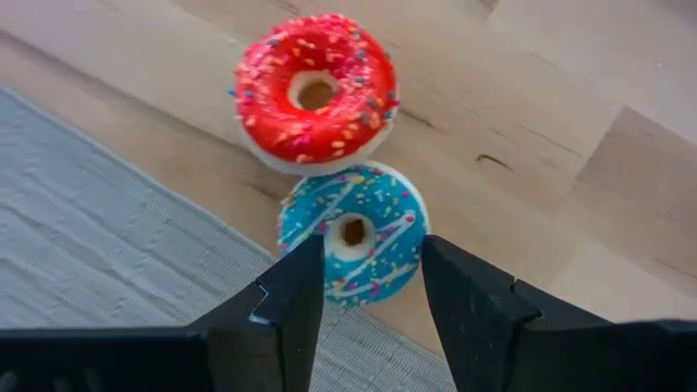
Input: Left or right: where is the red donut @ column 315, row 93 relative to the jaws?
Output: left
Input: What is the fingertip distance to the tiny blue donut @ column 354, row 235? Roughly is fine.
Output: 1 cm
